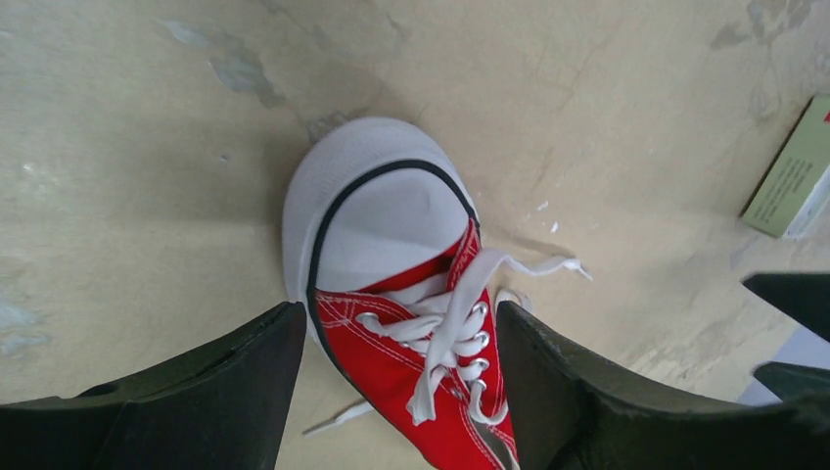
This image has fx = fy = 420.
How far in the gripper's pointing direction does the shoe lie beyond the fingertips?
Approx. 18 mm
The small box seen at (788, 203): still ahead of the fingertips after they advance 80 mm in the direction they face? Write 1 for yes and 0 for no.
1
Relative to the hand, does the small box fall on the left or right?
Right
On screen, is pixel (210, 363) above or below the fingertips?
Below
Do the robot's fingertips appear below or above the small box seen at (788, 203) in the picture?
Below
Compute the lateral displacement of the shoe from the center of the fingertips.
4 mm left
